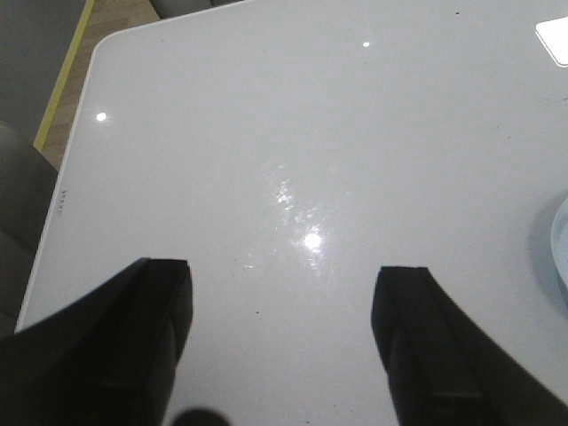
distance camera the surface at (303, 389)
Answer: About 15.9 in.
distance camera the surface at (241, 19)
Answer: About 29.9 in.
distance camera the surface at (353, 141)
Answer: About 21.9 in.
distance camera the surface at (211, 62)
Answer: About 28.0 in.
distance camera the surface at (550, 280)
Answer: About 16.2 in.
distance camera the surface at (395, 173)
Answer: About 20.2 in.
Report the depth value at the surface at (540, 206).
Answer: About 17.9 in.
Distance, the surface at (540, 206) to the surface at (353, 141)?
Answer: About 8.6 in.
